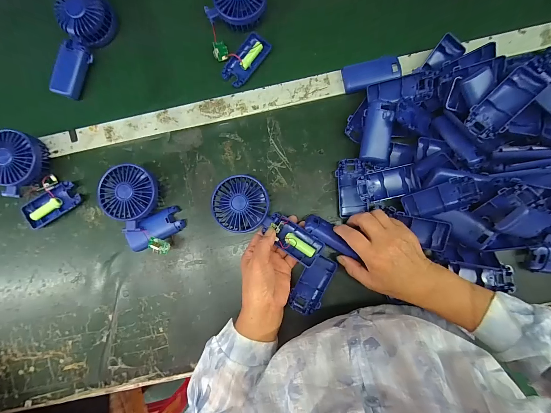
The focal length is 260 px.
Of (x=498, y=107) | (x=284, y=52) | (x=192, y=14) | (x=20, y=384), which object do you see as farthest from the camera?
(x=284, y=52)

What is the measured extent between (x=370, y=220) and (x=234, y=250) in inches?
8.59

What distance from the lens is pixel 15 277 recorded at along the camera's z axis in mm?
437

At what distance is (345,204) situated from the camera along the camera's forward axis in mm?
417

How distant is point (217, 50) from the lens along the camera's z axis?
1.449 ft

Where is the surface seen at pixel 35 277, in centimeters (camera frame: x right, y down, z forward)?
(-40.0, 11.9, 43.6)

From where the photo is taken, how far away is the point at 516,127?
36.5 cm

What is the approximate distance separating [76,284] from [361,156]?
50.9cm

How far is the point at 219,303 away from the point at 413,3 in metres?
0.642

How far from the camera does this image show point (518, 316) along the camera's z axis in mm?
288

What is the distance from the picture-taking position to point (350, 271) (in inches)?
14.71

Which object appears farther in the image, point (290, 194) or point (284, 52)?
point (284, 52)

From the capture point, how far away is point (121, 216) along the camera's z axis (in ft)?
1.300

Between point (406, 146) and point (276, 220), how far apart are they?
0.237 metres

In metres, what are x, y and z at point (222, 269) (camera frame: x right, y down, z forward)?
(-0.087, 0.105, 0.430)

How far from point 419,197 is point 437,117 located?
5.23 inches

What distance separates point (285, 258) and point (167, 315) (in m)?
0.218

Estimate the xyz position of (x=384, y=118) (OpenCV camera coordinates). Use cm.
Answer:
(16.4, -13.2, 39.4)

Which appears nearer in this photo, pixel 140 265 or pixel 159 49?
pixel 140 265

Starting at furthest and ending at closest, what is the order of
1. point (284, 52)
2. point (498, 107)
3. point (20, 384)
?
point (284, 52) → point (20, 384) → point (498, 107)

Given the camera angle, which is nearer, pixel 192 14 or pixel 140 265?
pixel 140 265

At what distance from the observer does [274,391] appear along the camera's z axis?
0.269 metres

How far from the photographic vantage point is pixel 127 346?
16.76 inches
